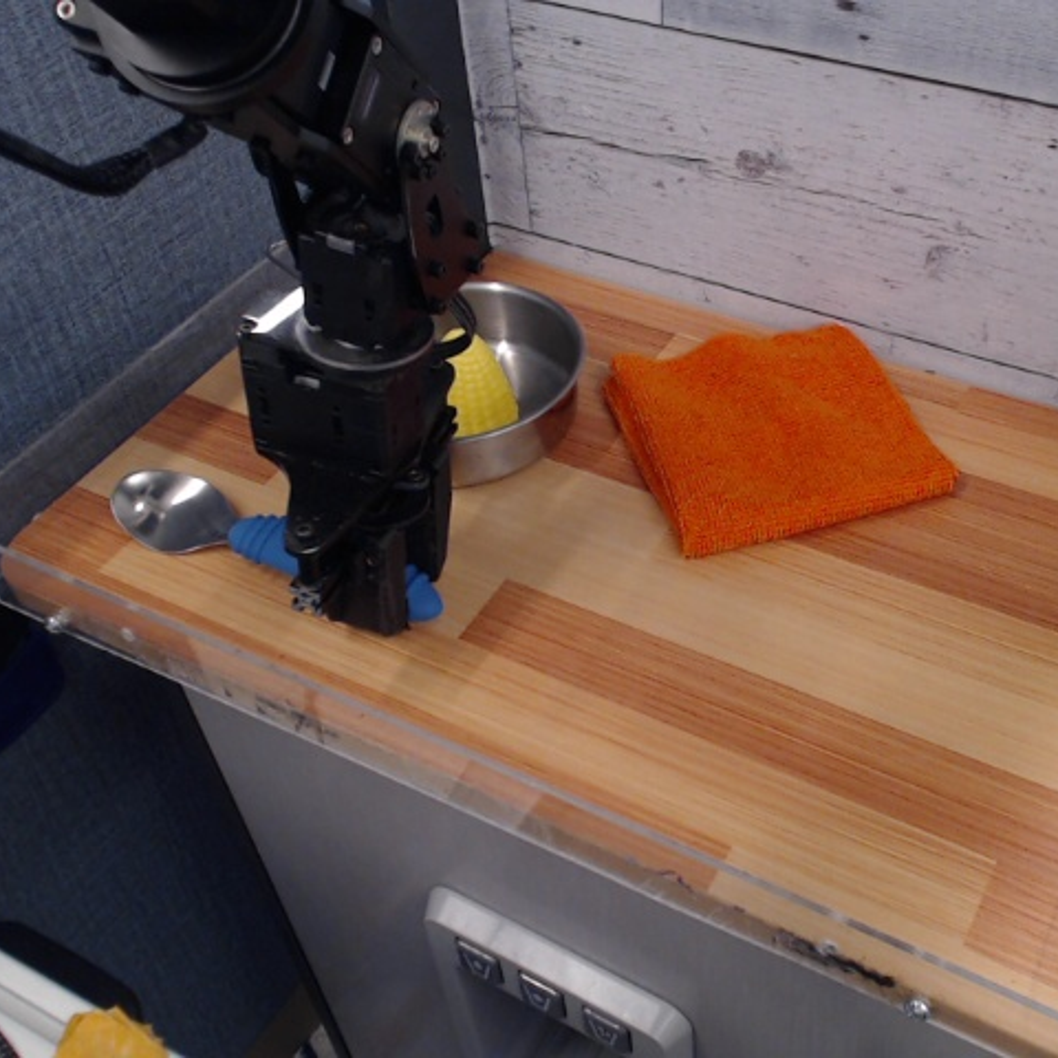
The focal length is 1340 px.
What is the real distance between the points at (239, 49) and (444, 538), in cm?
22.7
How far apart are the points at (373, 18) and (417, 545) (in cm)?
20.3
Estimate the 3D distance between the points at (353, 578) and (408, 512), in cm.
4.5
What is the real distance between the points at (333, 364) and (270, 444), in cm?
5.0
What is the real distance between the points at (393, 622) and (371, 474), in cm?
5.6
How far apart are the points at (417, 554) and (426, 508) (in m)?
0.023
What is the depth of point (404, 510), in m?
0.463
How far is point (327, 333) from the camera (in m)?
0.388
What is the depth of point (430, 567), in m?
0.475
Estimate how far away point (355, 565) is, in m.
0.420
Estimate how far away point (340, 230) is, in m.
0.371
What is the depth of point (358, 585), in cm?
42.6
